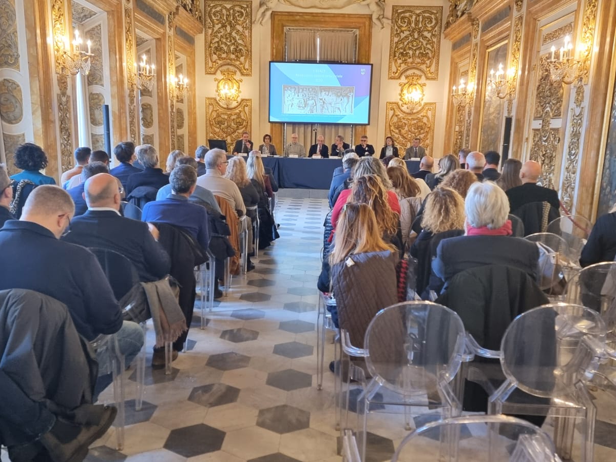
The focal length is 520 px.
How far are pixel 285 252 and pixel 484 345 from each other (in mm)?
4602

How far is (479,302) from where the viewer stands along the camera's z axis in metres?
2.33

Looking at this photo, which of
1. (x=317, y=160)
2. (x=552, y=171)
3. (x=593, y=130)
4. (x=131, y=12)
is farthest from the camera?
(x=317, y=160)

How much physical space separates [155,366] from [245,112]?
11108 millimetres

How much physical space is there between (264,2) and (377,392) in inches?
502

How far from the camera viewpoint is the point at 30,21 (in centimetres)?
558

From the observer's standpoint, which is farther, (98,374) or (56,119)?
(56,119)

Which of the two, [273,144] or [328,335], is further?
[273,144]

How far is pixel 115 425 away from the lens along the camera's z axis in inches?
108

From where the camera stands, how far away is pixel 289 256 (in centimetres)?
669

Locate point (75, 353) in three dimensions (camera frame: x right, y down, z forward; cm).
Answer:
(-83, 44, 186)

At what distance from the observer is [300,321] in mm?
4497

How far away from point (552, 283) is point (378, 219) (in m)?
1.22

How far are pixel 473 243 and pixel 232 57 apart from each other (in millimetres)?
12398

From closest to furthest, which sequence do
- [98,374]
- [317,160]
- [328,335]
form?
[98,374] → [328,335] → [317,160]

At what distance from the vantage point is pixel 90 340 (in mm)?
2311

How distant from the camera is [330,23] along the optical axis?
44.5 ft

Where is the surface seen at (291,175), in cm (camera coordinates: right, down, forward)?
(-38, -126, 1191)

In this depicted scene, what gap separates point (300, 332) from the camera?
4.25 m

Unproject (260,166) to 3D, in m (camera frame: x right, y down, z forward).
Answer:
(-0.61, -0.82, 6.63)

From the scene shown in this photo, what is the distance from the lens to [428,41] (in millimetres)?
13478

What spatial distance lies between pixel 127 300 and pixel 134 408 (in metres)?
0.69
